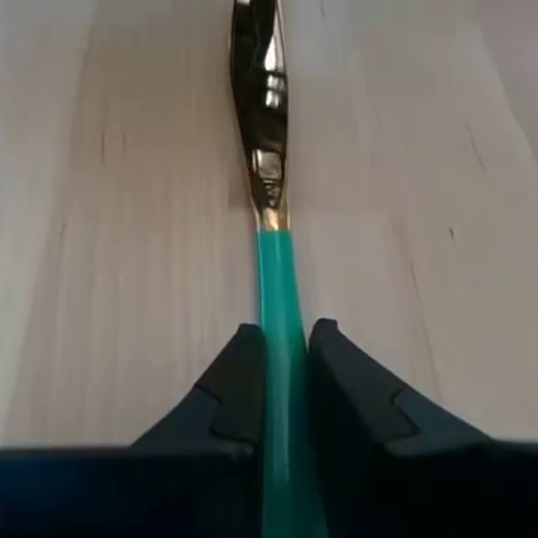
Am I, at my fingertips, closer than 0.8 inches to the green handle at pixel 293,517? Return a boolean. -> false
